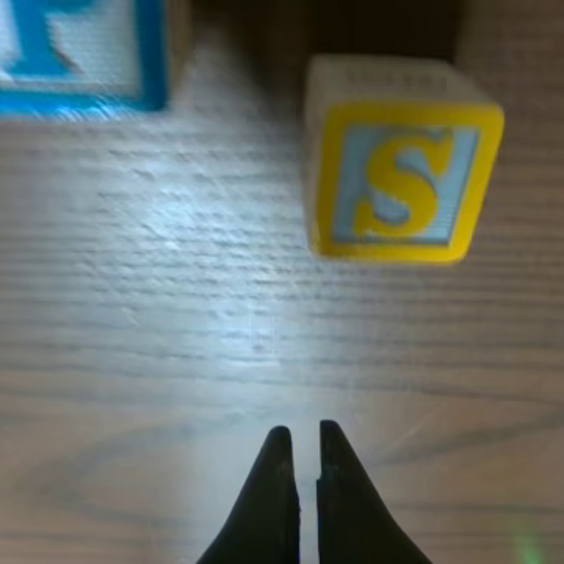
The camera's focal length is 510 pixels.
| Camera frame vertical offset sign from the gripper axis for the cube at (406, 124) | up |
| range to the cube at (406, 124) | 8.0 centimetres |
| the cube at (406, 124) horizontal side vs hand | right |
